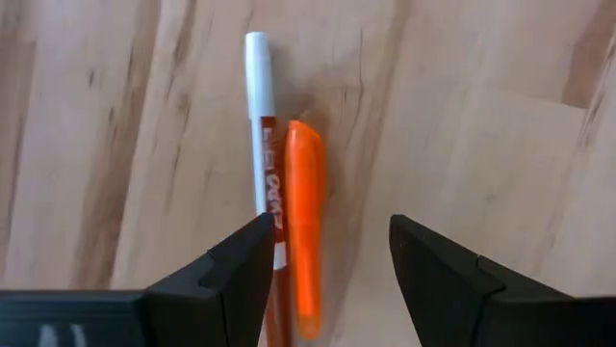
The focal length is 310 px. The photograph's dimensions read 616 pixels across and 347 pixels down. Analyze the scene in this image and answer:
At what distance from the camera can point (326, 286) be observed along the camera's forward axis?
0.437 ft

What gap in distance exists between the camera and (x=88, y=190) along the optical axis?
12.6cm

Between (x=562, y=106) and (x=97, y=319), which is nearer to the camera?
(x=97, y=319)

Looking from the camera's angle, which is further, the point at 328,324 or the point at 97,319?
the point at 328,324

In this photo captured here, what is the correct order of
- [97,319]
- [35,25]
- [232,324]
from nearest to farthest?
[97,319] → [232,324] → [35,25]

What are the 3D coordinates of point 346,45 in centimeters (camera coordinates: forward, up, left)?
(12.2, 5.1, -1.4)

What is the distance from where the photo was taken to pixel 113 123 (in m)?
0.123

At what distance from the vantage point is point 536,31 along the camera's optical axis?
12.3cm

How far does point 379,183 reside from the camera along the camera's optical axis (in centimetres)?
12.9

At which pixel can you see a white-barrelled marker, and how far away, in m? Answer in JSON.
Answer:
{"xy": [262, 125], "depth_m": 0.117}

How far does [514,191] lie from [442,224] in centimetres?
3.3

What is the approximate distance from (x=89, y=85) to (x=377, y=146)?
0.117 m

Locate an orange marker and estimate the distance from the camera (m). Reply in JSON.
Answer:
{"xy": [306, 231], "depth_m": 0.120}

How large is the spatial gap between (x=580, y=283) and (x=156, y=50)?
20.4 cm

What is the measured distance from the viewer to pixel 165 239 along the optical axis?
129 millimetres

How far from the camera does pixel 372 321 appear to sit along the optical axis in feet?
0.445

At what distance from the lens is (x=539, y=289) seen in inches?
2.40

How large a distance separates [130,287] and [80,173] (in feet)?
0.170

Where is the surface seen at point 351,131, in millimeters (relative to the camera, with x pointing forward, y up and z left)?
(126, 18, -17)
